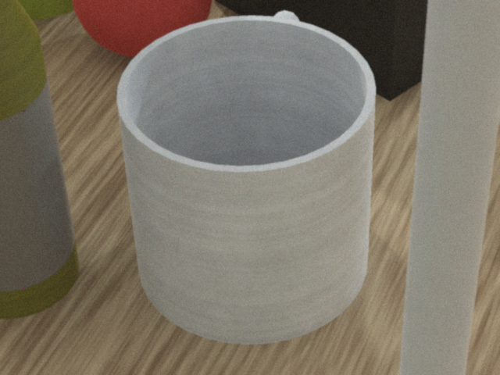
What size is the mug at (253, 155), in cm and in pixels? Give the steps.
Actual size ≈ 12.1 cm
Edge pixels: (236, 16), (277, 340)
Size in the image = √((277 - 236)² + (340 - 16)²) = 327 px
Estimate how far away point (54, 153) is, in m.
0.432
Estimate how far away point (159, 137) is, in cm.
47.1
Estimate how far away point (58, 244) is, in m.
0.452
